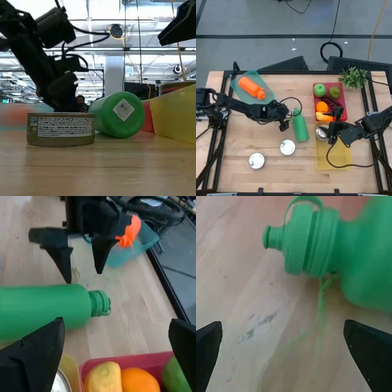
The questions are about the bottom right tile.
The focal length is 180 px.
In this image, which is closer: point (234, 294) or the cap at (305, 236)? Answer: the cap at (305, 236)
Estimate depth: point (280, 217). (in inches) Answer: 7.1 in
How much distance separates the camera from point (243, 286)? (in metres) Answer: 0.152 m
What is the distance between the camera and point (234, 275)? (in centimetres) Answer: 15.5 cm
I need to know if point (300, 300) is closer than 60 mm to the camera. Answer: no
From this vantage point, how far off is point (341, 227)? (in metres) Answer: 0.115 m
